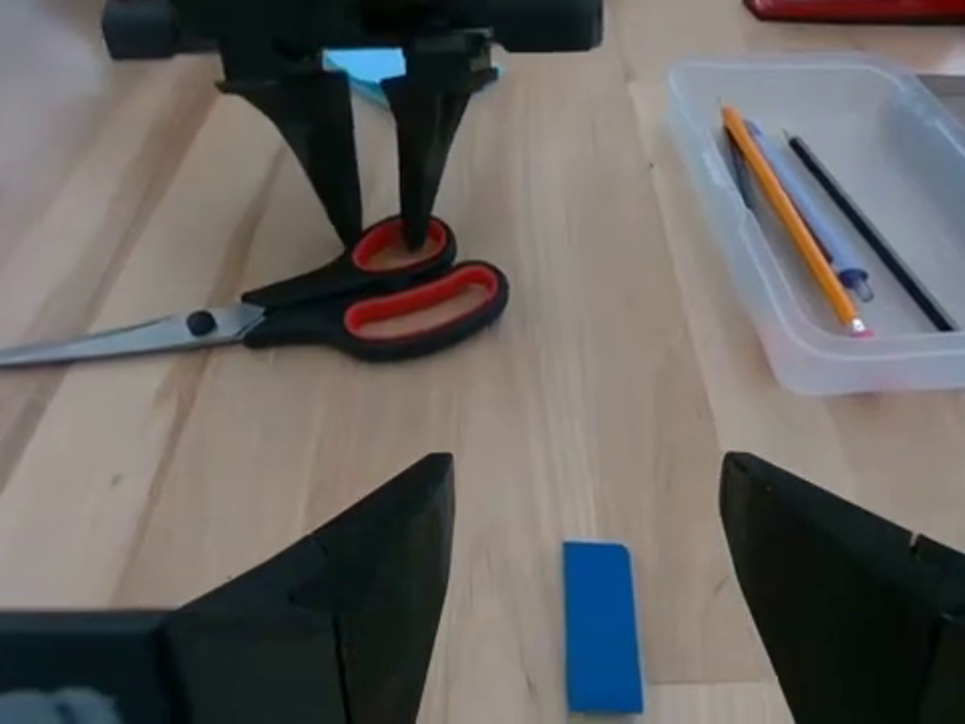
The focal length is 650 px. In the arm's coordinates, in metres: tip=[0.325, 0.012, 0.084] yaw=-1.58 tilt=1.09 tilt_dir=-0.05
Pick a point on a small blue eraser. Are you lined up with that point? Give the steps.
Small blue eraser: pixel (604, 654)
Spot straight below the gripper: (539, 662)
Gap right in the picture ≈ 0.017 m
Gap up in the picture ≈ 0.001 m
Picture right, in the arm's axes = (cos(yaw), sin(yaw)) = (cos(-1.58), sin(-1.58)) = (-0.009, -1.000)
Picture up, in the arm's axes = (-sin(yaw), cos(yaw)) = (1.000, -0.009)
Move = gap right × picture right + gap up × picture up = 0.017 × (-0.009, -1.000) + 0.001 × (1.000, -0.009) = (0.001, -0.017) m
Target = tip + move = (0.325, 0.012) + (0.001, -0.017) = (0.326, -0.005) m
Length of the move = √(0.001² + (-0.017)²) = 0.017 m
Lined up (within 0.02 m)? 0.017 < 0.02, so yes
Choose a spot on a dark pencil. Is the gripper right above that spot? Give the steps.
Dark pencil: pixel (799, 147)
Spot straight below the gripper: (539, 662)
Gap right in the picture ≈ 0.148 m
Gap up in the picture ≈ 0.269 m
Picture right, in the arm's axes = (cos(yaw), sin(yaw)) = (cos(-1.58), sin(-1.58)) = (-0.009, -1.000)
Picture up, in the arm's axes = (-sin(yaw), cos(yaw)) = (1.000, -0.009)
Move = gap right × picture right + gap up × picture up = 0.148 × (-0.009, -1.000) + 0.269 × (1.000, -0.009) = (0.268, -0.150) m
Target = tip + move = (0.325, 0.012) + (0.268, -0.150) = (0.593, -0.138) m
Length of the move = √(0.268² + (-0.150)²) = 0.307 m
Lined up (within 0.02 m)? 0.307 ≥ 0.02, so no
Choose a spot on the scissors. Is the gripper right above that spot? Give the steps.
Scissors: pixel (322, 308)
Spot straight below the gripper: (539, 662)
Gap right in the picture ≈ -0.082 m
Gap up in the picture ≈ 0.124 m
Picture right, in the arm's axes = (cos(yaw), sin(yaw)) = (cos(-1.58), sin(-1.58)) = (-0.009, -1.000)
Picture up, in the arm's axes = (-sin(yaw), cos(yaw)) = (1.000, -0.009)
Move = gap right × picture right + gap up × picture up = -0.082 × (-0.009, -1.000) + 0.124 × (1.000, -0.009) = (0.125, 0.081) m
Target = tip + move = (0.325, 0.012) + (0.125, 0.081) = (0.450, 0.093) m
Length of the move = √(0.125² + 0.081²) = 0.149 m
Lined up (within 0.02 m)? 0.149 ≥ 0.02, so no
